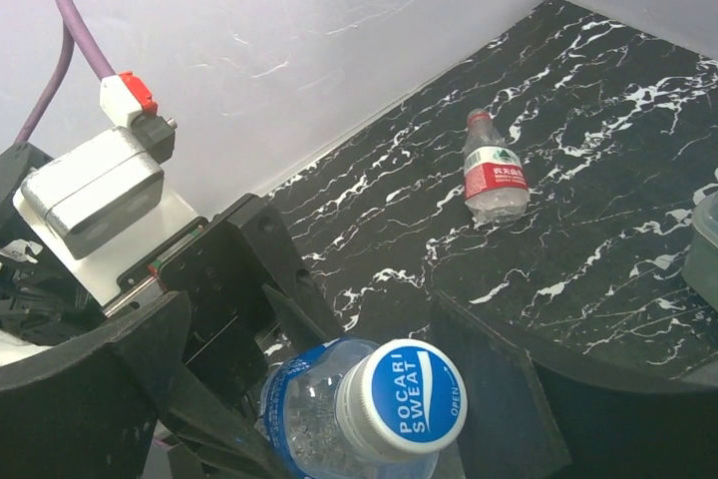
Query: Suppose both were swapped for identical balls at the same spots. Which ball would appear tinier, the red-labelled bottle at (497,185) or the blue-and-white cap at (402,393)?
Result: the red-labelled bottle
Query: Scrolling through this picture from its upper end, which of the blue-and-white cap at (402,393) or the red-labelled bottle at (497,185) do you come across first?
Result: the red-labelled bottle
